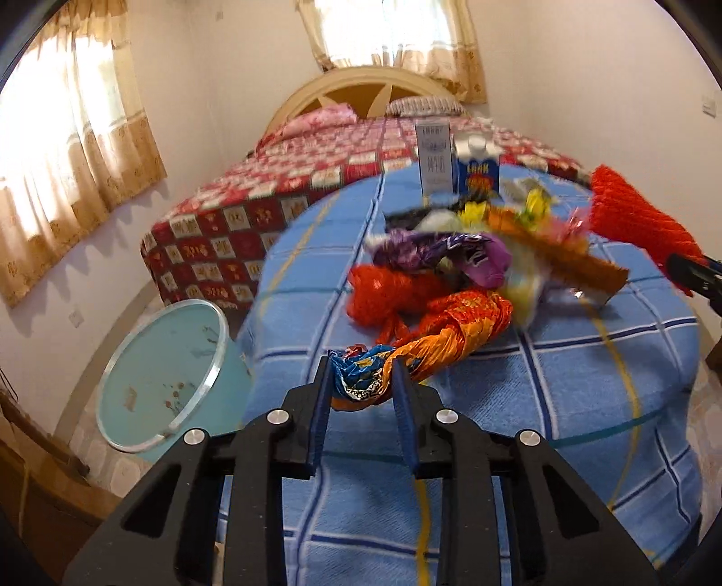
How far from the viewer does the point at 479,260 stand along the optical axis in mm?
166

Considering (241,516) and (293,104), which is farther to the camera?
(293,104)

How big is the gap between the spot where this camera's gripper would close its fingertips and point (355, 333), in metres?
0.086

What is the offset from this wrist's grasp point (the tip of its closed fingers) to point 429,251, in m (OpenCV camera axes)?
(0.048, -0.066, 0.058)

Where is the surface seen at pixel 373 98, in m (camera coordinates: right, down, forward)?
(0.113, -1.774, 2.032)

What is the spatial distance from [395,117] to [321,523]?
2.410 meters

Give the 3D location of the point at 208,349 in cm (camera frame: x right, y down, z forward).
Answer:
(-22.9, 7.9, 36.7)

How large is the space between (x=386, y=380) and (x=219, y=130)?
123.93 inches

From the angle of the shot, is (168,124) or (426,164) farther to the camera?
(168,124)

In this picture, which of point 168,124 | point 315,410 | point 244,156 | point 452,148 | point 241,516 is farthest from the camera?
point 244,156

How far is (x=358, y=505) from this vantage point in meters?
0.146

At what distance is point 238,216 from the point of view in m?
0.755

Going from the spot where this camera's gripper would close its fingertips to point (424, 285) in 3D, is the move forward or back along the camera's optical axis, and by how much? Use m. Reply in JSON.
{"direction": "forward", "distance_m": 0.075}

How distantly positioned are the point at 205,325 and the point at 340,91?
2522mm

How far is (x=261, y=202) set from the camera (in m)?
0.723

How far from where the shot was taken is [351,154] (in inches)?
32.15

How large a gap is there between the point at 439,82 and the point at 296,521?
9.316 feet

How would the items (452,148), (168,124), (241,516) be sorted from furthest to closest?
(168,124) > (452,148) > (241,516)

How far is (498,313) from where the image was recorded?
0.454ft

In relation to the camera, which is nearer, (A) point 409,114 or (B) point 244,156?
(A) point 409,114

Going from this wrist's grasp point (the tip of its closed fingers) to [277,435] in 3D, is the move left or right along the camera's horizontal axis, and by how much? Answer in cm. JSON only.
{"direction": "left", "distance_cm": 2.4}

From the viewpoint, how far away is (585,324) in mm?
178

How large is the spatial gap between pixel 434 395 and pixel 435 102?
236.5 centimetres

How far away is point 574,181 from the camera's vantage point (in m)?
0.573

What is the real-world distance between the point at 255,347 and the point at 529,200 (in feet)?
1.027

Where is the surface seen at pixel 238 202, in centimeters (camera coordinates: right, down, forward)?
(-35.7, -27.6, 72.6)

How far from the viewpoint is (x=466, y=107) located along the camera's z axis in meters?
2.027
